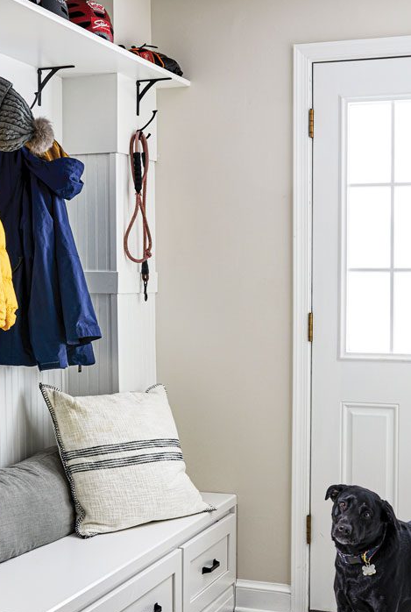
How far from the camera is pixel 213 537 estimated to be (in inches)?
129

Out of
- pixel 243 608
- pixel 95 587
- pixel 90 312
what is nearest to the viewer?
pixel 95 587

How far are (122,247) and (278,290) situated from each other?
637 mm

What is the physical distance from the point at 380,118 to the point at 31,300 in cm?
149

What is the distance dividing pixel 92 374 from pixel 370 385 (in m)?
1.07

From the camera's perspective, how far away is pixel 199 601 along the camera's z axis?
3149mm

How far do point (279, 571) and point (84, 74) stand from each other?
207cm

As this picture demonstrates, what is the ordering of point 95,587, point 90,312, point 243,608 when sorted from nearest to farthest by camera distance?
point 95,587
point 90,312
point 243,608

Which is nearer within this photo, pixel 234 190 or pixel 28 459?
pixel 28 459

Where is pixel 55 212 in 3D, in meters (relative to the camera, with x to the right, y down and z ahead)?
(-0.50, -0.31, 2.98)

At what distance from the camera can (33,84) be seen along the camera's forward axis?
322cm

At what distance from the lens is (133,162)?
11.4 ft

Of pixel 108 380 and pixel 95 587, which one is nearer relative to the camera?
pixel 95 587

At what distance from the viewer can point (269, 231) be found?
354 centimetres

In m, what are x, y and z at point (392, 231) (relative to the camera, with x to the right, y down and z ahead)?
(0.71, -0.28, 3.39)

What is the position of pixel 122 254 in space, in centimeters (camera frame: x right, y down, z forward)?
(-32, -20, 341)

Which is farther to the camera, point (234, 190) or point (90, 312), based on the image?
point (234, 190)

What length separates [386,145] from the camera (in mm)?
3394

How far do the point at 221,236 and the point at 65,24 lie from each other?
118cm

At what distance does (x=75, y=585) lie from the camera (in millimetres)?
2372

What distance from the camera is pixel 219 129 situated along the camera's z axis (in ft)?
11.8

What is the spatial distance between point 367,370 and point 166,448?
84 centimetres

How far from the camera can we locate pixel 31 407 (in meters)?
3.22
